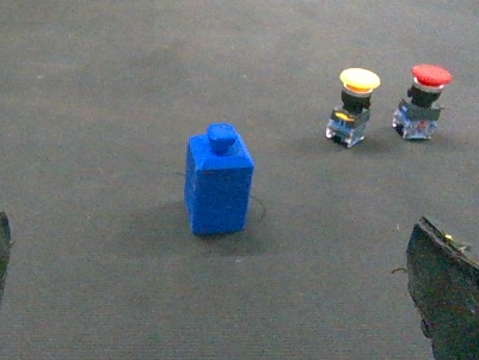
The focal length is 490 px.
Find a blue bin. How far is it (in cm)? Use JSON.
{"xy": [219, 160], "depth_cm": 38.0}
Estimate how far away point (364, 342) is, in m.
0.327
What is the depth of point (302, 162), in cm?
50.3
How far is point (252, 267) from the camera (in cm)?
38.1
